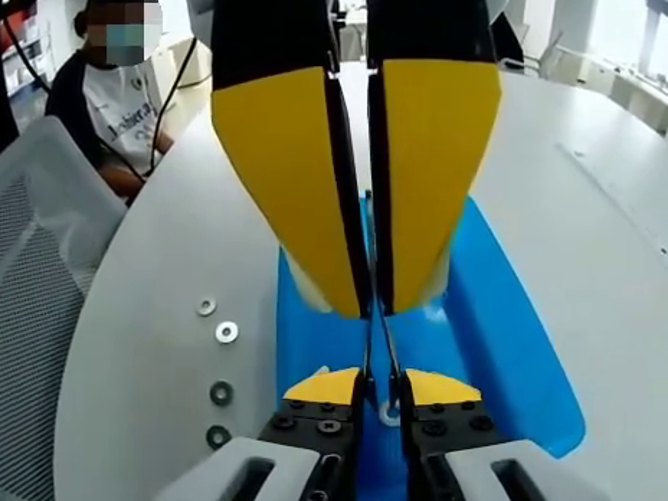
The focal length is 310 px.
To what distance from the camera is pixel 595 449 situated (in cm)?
9.9

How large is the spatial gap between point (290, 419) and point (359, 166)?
0.271m

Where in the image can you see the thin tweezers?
(390, 346)

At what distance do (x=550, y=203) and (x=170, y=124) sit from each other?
3055 mm

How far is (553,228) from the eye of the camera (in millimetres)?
227

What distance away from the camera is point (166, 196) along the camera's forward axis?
0.301 meters

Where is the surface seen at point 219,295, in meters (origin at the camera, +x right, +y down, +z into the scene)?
(-0.083, 0.033, 0.208)

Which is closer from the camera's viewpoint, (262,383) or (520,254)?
(262,383)

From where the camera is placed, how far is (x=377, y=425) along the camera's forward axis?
0.456 feet

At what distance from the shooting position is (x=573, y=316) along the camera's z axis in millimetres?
166

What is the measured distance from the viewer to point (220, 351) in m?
0.178

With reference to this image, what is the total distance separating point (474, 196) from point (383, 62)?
0.258 meters

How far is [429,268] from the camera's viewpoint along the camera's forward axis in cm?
5.3

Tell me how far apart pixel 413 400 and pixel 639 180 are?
503 millimetres

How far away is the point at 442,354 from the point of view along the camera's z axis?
0.163 meters

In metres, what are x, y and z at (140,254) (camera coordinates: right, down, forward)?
(-0.182, 0.006, 0.242)

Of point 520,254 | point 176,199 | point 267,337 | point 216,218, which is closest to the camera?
point 267,337

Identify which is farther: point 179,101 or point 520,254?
point 179,101
